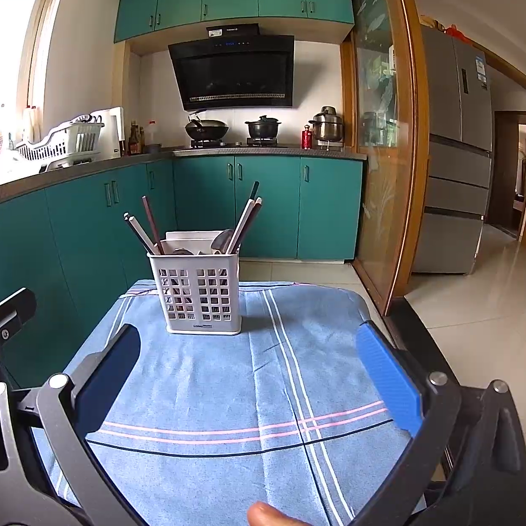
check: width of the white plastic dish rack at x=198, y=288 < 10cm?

no

